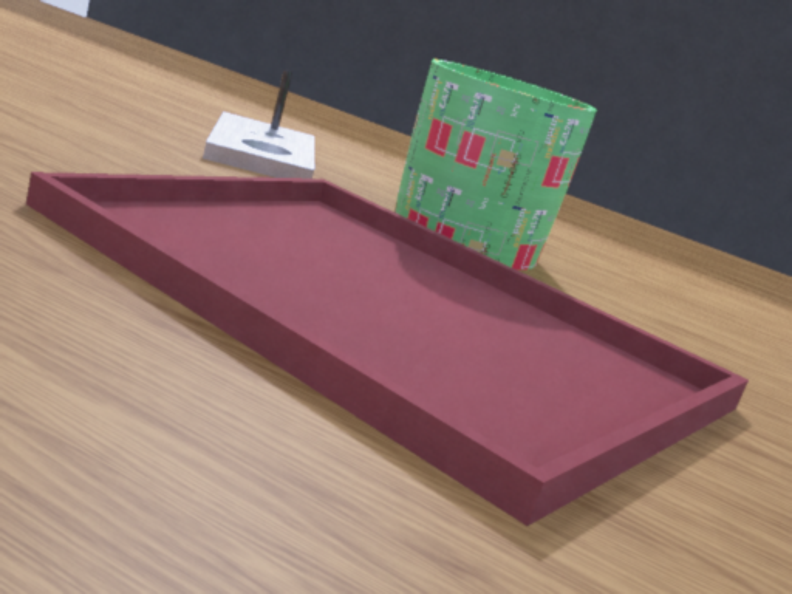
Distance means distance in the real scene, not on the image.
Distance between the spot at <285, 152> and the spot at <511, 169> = 18.1 centimeters
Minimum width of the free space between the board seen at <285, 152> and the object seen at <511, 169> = 5.8 centimeters
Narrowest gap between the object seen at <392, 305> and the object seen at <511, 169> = 1.6 centimeters
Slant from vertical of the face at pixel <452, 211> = 3 degrees
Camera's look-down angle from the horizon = 18 degrees
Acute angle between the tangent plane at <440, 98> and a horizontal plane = 89 degrees
